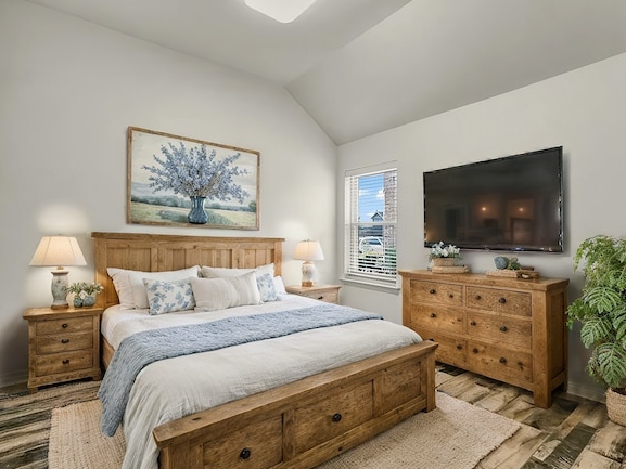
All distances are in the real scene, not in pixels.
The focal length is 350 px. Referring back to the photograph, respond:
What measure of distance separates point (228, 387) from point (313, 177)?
11.5ft

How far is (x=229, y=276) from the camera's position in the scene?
3338 mm

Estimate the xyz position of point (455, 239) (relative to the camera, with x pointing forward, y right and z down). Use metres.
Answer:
(3.50, 1.43, 0.06)

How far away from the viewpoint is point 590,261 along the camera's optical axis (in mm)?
2381

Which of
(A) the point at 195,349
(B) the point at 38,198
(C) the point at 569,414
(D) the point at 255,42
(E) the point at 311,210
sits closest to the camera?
(A) the point at 195,349

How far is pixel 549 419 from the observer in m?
2.34

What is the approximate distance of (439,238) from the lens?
3639mm

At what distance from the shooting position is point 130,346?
2028 millimetres

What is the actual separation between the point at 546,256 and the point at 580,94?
1306mm

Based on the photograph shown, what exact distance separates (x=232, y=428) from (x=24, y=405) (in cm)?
197

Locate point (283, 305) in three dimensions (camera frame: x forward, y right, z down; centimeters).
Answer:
(310, -27, 65)

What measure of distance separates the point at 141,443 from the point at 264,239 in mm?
2797

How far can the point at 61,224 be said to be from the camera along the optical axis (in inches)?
119

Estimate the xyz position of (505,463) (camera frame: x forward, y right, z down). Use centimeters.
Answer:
(188, 104, 124)

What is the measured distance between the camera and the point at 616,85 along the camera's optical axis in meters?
2.59

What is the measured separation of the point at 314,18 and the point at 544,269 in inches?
116

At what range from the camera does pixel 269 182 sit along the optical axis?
4.33 m

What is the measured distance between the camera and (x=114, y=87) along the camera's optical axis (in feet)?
10.8

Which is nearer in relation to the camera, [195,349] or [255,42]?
[195,349]

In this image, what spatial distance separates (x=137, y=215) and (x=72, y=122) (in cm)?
96

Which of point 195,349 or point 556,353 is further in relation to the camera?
point 556,353

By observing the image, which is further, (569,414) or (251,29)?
(251,29)

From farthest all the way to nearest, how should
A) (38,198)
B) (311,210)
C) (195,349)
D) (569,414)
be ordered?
1. (311,210)
2. (38,198)
3. (569,414)
4. (195,349)
